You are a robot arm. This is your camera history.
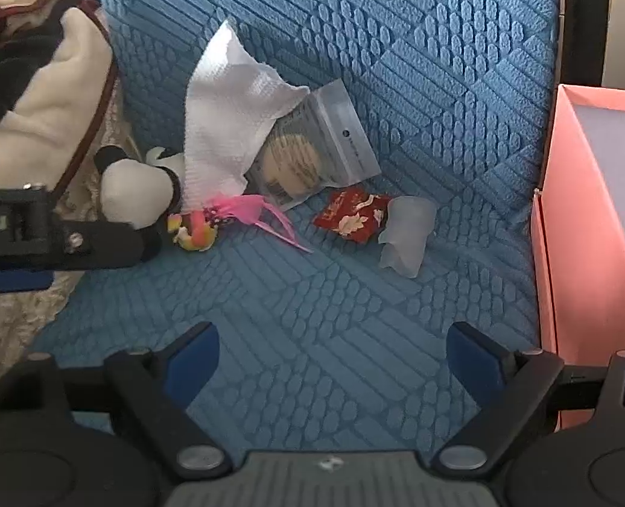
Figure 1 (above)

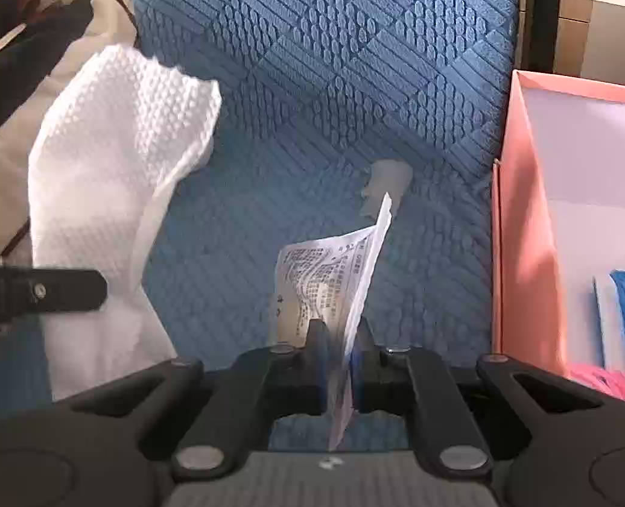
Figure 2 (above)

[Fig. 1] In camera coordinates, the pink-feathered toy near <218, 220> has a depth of 35.9 centimeters.
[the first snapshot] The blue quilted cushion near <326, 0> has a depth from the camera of 27.5 centimeters.
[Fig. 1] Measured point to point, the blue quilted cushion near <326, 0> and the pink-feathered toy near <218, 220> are 19.0 centimeters apart.
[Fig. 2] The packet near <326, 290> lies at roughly 12.8 centimeters from the camera.
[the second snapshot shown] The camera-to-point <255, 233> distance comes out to 36.9 centimeters.
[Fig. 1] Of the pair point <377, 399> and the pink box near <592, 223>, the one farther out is point <377, 399>.
